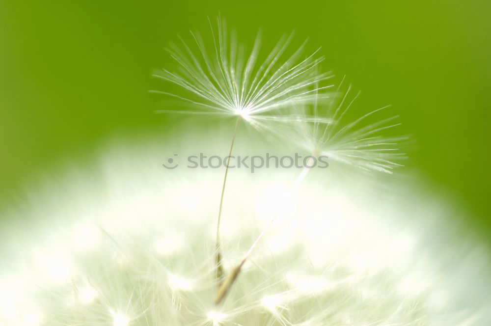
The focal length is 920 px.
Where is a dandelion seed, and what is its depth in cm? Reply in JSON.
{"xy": [242, 86], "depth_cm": 5.8}
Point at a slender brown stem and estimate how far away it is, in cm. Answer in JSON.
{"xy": [218, 253], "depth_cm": 5.4}
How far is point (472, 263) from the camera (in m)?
0.066
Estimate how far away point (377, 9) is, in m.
0.084
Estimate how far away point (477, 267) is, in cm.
6.6
